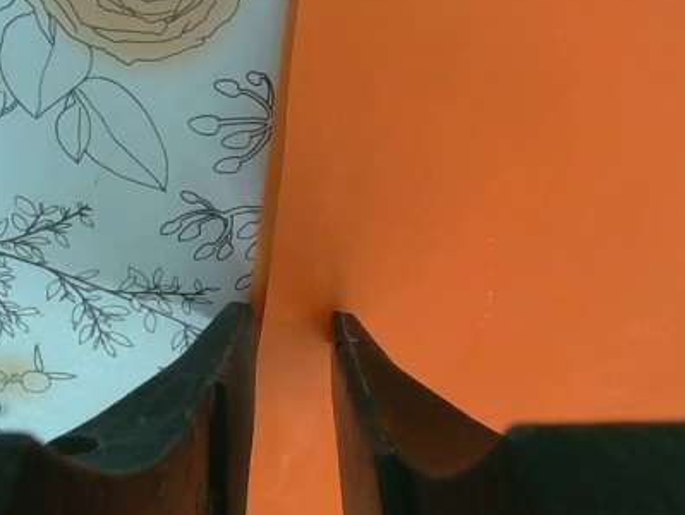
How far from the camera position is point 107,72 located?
0.387 feet

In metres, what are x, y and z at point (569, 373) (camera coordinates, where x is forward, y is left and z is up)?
(0.193, -0.063, -0.032)

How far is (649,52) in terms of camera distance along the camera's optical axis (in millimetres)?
152

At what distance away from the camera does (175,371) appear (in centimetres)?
10.2

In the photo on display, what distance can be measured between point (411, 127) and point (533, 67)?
2.9 cm

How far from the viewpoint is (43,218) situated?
12.6 centimetres

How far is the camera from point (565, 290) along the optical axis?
0.585 feet

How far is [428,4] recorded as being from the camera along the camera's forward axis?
0.13 m

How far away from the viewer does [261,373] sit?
0.532 feet

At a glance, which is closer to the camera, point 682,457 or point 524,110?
point 682,457

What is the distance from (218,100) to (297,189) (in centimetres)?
2.6

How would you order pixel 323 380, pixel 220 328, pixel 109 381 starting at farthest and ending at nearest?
pixel 323 380 > pixel 109 381 > pixel 220 328

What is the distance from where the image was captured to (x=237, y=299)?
0.490ft

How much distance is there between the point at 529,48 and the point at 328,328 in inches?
3.02

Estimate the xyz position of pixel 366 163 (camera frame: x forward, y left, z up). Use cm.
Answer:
(14.5, -0.5, 2.0)

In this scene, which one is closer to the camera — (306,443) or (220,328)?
(220,328)

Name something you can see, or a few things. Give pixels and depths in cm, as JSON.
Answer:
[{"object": "paper", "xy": [567, 115], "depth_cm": 15.4}]

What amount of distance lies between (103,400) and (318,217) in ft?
0.21
